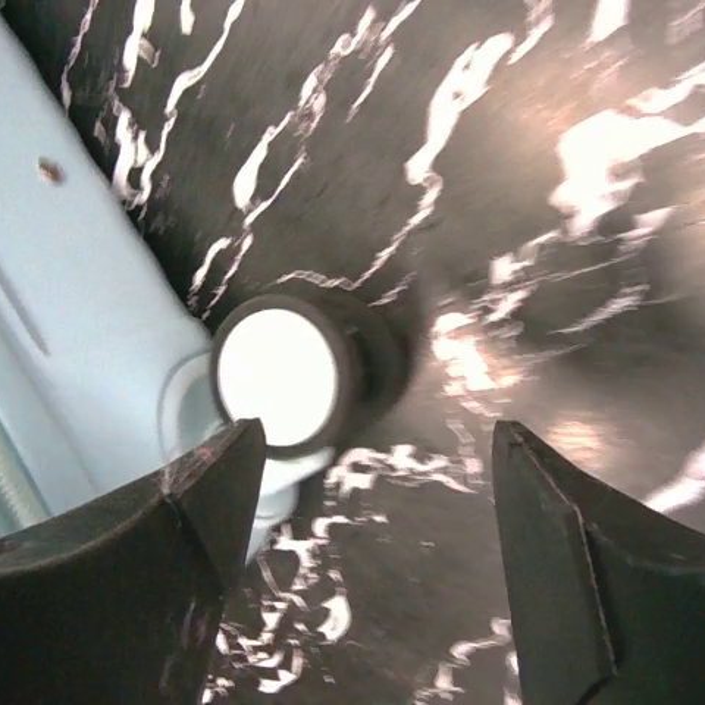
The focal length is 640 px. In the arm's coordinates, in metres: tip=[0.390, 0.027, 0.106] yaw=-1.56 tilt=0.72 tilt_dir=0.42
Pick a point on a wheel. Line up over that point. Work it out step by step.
Wheel: at (307, 367)
Where the gripper would land: (468, 352)
Offset right in the image ≈ -0.038 m
Offset up in the image ≈ 0.004 m
Image right, in the arm's axes = (cos(yaw), sin(yaw)) = (cos(-1.56), sin(-1.56)) = (0.011, -1.000)
Image up, in the arm's axes = (-sin(yaw), cos(yaw)) = (1.000, 0.011)
Move = offset right × image right + offset up × image up = -0.038 × (0.011, -1.000) + 0.004 × (1.000, 0.011) = (0.004, 0.038) m
Goal = tip + move = (0.390, 0.027) + (0.004, 0.038) = (0.394, 0.065) m
Length of the move = √(0.004² + 0.038²) = 0.038 m
Lined up before the move (within 0.02 m)? 0.038 ≥ 0.02, so no
